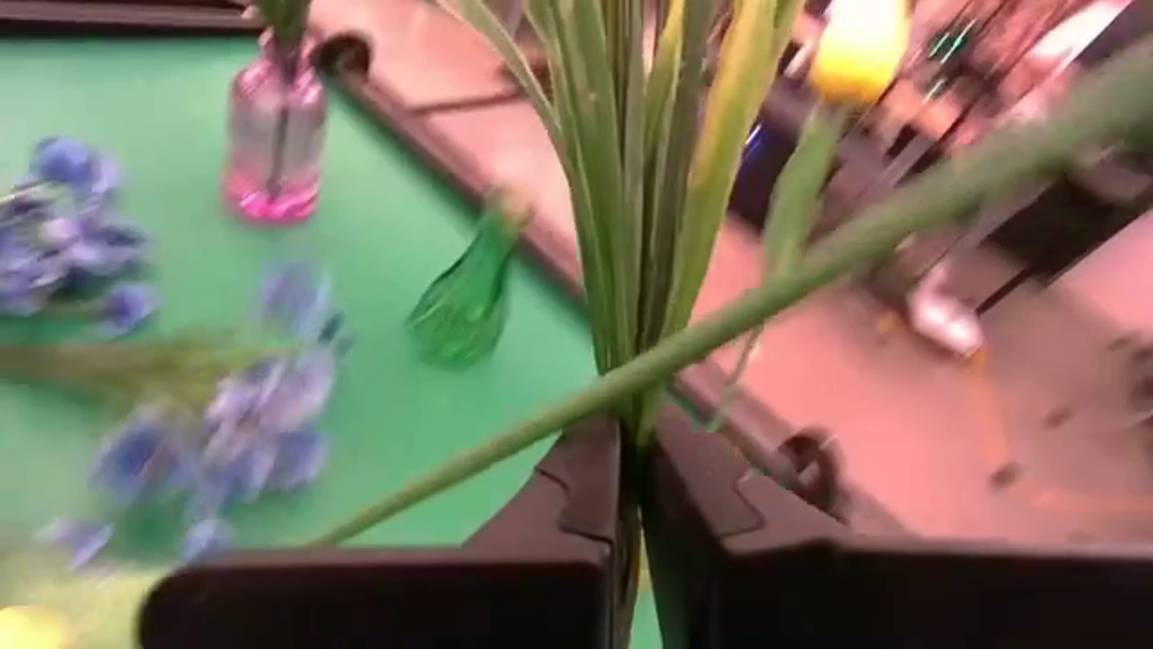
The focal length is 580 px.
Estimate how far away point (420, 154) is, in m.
0.56
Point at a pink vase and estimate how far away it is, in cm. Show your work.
Position in the image: (278, 101)
Edge pixels: (269, 224), (281, 55)
Size in the image = √((281 − 269)² + (224 − 55)²) = 169 px
Actual size ≈ 11.9 cm
Distance from the camera = focal length × actual size / size in the image = 580 × 11.9 / 169 = 40.8 cm
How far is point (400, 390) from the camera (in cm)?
39.3
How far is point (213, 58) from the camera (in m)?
0.53
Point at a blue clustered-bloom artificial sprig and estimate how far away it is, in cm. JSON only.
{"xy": [218, 457], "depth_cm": 28.7}
